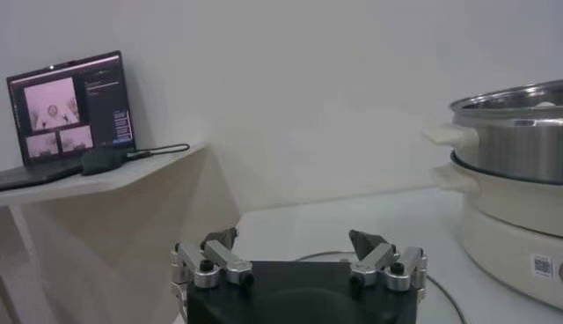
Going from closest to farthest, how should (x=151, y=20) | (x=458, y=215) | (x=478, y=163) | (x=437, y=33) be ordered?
1. (x=478, y=163)
2. (x=458, y=215)
3. (x=437, y=33)
4. (x=151, y=20)

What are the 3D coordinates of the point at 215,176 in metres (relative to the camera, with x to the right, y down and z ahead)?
(-0.180, 0.035, 0.776)

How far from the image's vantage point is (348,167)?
710 mm

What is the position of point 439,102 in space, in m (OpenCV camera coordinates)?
(0.351, -0.136, 0.645)

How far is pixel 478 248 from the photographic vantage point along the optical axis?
385 mm

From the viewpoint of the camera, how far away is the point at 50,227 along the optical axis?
904 mm

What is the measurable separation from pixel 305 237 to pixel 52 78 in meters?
0.784

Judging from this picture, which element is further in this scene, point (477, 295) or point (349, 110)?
point (349, 110)

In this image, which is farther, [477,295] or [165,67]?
[165,67]

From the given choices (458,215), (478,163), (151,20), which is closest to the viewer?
(478,163)

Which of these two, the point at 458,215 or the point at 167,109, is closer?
the point at 458,215

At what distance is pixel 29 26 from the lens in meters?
0.776

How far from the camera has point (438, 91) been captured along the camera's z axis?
0.641m

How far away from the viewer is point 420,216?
0.556 meters

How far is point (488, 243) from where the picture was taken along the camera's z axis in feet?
1.188

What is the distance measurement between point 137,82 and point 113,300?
69.9cm

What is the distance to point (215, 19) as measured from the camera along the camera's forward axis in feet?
2.263

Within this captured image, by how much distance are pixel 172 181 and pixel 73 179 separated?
299mm

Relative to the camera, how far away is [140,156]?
61.7 centimetres

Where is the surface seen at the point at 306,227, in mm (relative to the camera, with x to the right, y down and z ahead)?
(50, 136, 612)

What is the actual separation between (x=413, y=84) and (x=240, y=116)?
0.411 meters

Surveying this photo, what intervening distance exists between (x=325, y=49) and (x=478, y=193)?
451 mm

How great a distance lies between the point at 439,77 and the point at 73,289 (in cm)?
123.9
